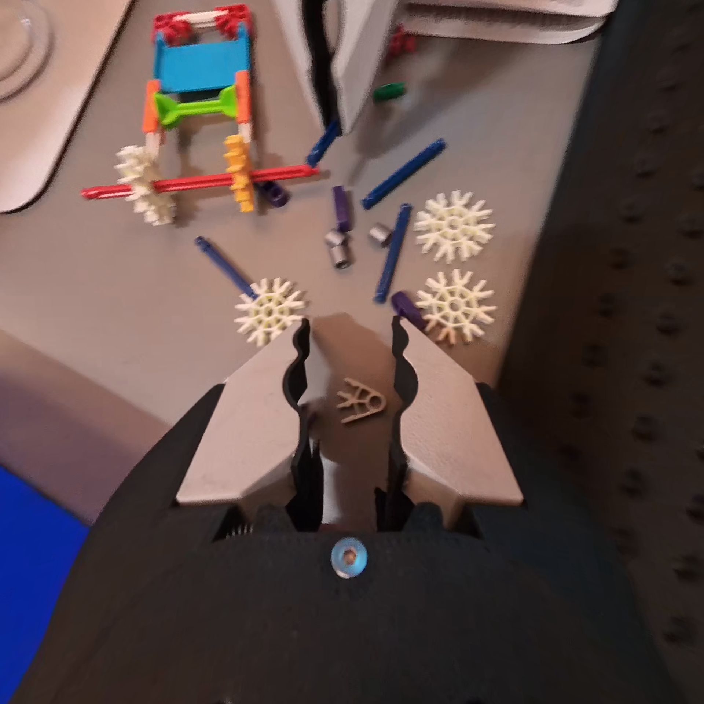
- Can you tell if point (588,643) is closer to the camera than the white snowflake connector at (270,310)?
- yes
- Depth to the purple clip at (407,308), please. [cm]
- 14.8 cm
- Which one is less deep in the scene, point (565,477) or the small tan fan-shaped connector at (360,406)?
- point (565,477)
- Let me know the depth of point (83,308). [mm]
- 180 mm
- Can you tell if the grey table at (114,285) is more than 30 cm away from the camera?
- no
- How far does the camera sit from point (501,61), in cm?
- 16.8 cm
